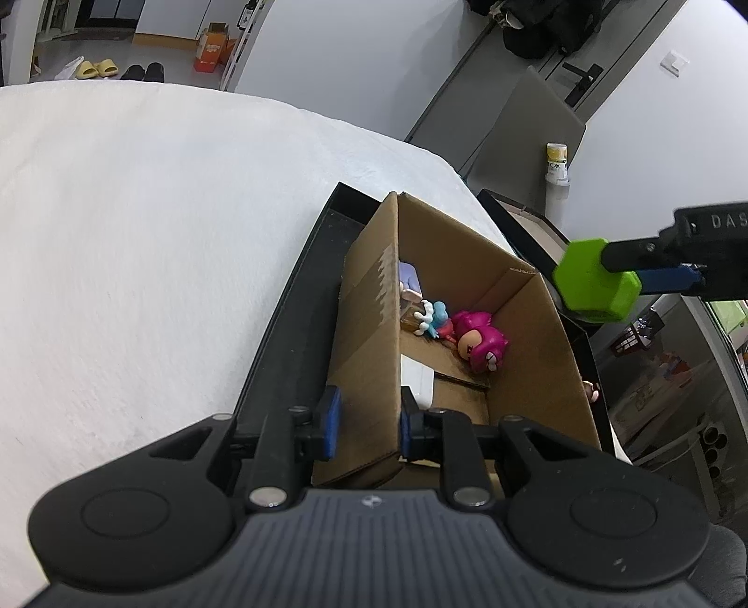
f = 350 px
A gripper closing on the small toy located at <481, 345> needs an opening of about 3.8 cm.
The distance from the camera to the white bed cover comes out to 25.1 cm.
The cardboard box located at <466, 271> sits 28.8 cm from the camera.
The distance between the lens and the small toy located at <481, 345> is 27.6 cm.
